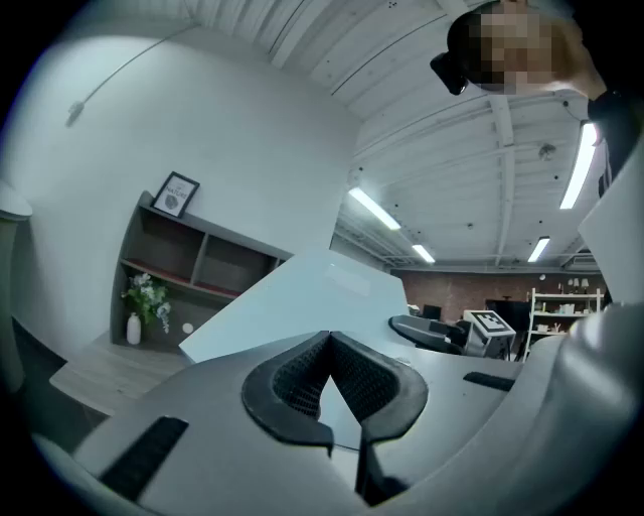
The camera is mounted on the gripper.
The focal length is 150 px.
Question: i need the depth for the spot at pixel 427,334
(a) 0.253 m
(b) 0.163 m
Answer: b

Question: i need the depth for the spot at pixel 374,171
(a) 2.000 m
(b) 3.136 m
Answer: a

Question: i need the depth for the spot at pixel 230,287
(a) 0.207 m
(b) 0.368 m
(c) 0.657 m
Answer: c

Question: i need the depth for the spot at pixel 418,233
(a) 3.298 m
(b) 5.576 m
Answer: a

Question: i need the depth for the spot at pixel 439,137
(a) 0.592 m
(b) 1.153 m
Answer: b

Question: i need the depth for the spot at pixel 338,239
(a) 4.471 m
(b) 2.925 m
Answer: a

